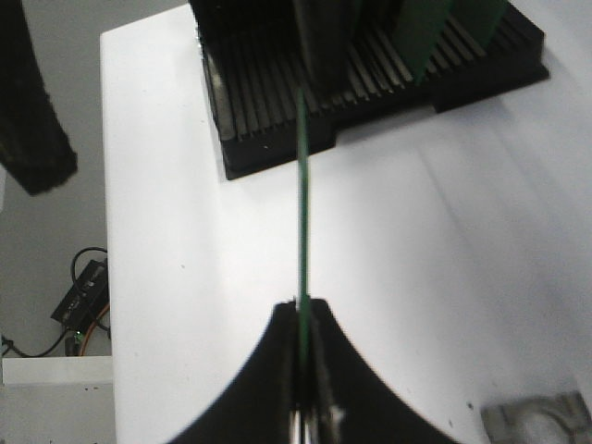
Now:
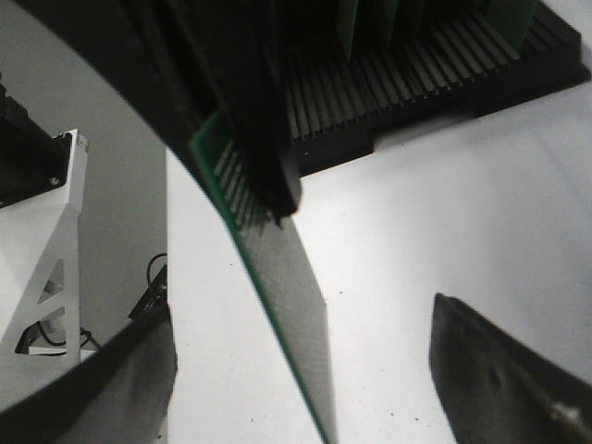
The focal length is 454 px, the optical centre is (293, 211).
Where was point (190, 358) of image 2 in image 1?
[138, 372]
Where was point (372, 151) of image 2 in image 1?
[334, 145]
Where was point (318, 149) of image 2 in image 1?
[279, 141]
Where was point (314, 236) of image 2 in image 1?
[276, 234]
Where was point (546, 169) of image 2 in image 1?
[509, 168]
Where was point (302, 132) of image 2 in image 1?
[261, 125]
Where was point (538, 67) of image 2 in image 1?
[501, 66]
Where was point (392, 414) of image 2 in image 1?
hidden
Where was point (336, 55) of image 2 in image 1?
[295, 43]
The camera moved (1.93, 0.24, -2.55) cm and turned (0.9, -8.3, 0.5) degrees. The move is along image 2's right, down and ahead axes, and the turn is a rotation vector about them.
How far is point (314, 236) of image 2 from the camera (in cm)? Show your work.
Same point in image 1: (276, 234)
Lens distortion: small
Corrected for the turn = (276, 234) rotated by (-0.9, 8.3, -0.5) degrees = (342, 241)
Parallax in x = 342 - 314 = 28 px
Pixels from centre = 342 - 293 = 49 px
Depth = (focal length * move right - pixels from centre * move ahead) / parallax = (454 * 1.93 - 49 * (-2.55)) / 28 = (876.22 - (-124.95)) / 28 = 1001.17 / 28 = 35.8 cm
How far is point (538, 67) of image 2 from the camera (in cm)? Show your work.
Same point in image 1: (501, 66)
Lens distortion: small
Corrected for the turn = (501, 66) rotated by (-0.9, 8.3, -0.5) degrees = (584, 60)
Parallax in x = 584 - 538 = 46 px
Pixels from centre = 584 - 293 = 291 px
Depth = (focal length * move right - pixels from centre * move ahead) / parallax = (454 * 1.93 - 291 * (-2.55)) / 46 = (876.22 - (-742.05)) / 46 = 1618.27 / 46 = 35.2 cm
